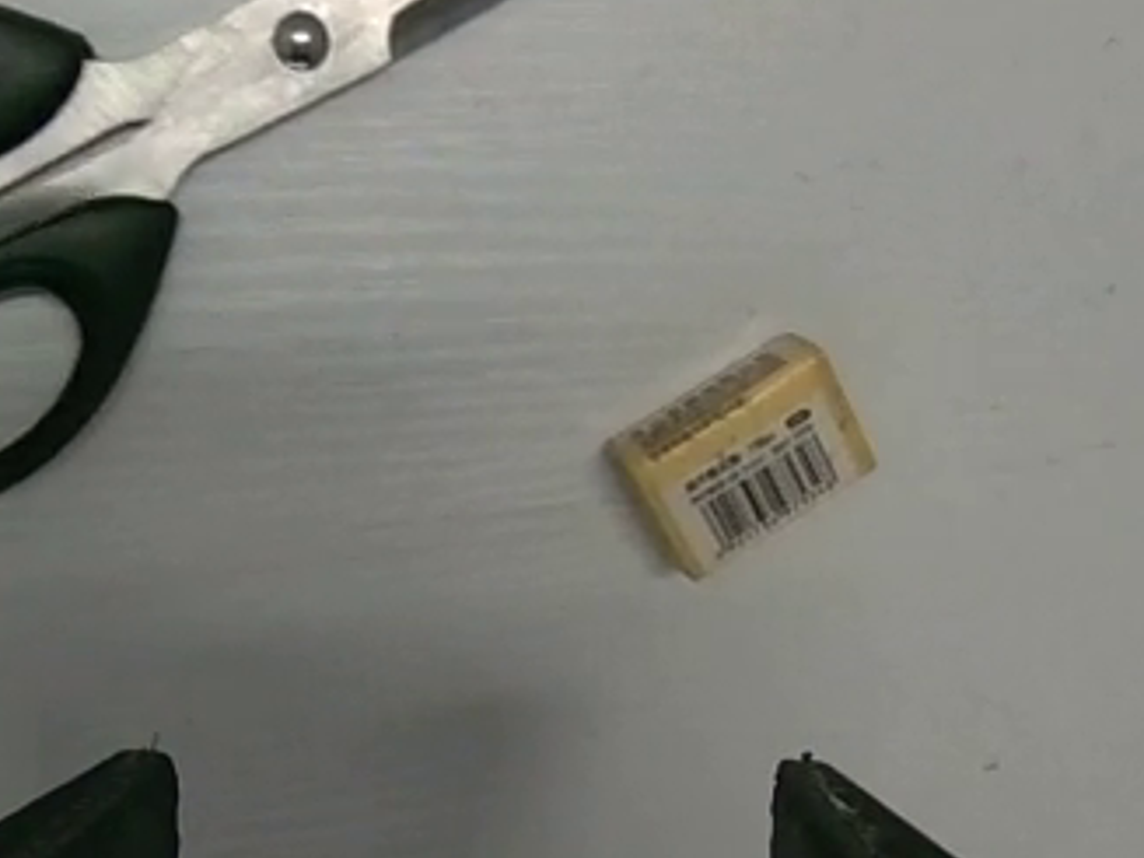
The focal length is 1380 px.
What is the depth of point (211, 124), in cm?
17.5
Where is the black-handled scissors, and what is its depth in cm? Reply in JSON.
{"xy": [19, 166], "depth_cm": 17.1}
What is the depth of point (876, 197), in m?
0.200
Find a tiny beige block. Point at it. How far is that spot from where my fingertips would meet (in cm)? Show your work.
Where the fingertips would meet: at (466, 788), depth ≈ 14.9 cm
Tiny beige block: at (746, 446), depth ≈ 19.6 cm
Forward = object depth - fingertip depth = 19.6 - 14.9 = 4.7 cm
Right of the fingertips ≈ 3.8 cm
Down from the fingertips ≈ -4.3 cm
Distance = sqrt(forward^2 + right^2 + down^2) = sqrt(4.7^2 + 3.8^2 + (-4.3)^2) = 7.4 cm
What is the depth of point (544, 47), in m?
0.182
